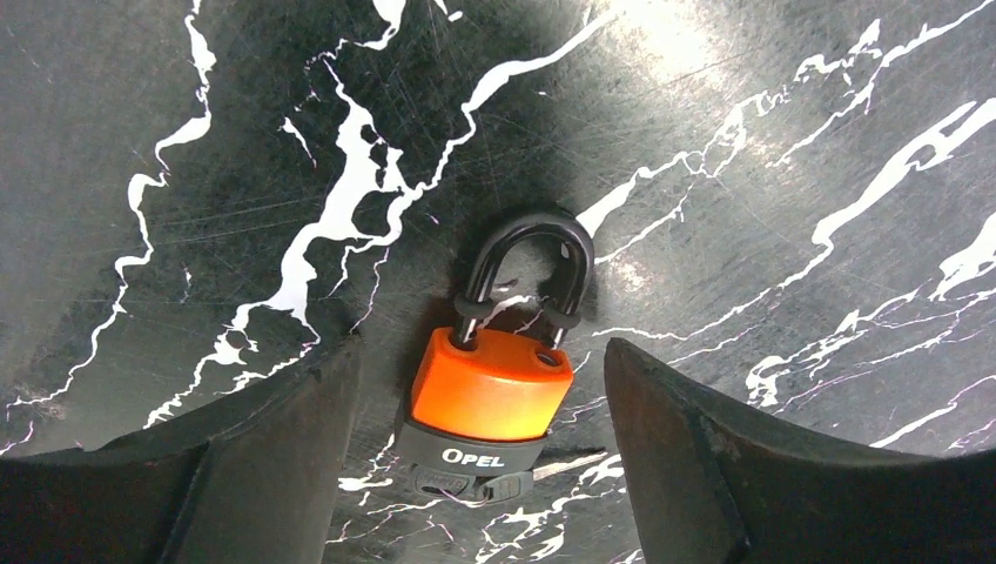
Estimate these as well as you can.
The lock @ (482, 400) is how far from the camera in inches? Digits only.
5.5
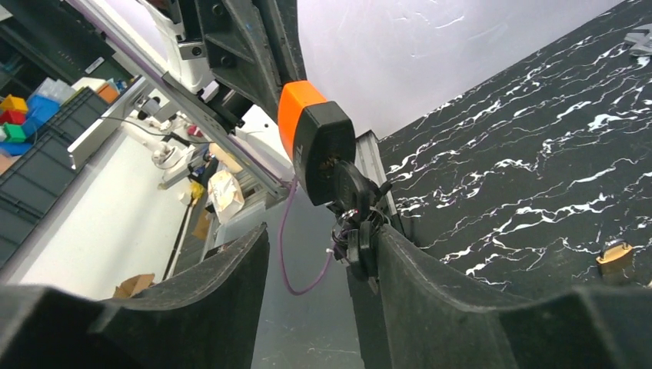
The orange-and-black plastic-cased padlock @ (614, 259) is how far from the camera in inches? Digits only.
14.6
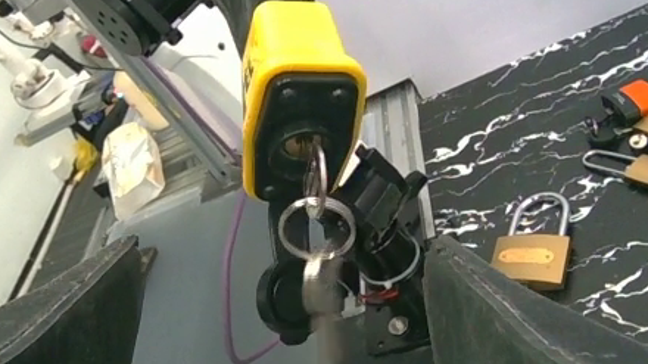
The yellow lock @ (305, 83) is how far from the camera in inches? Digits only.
6.1
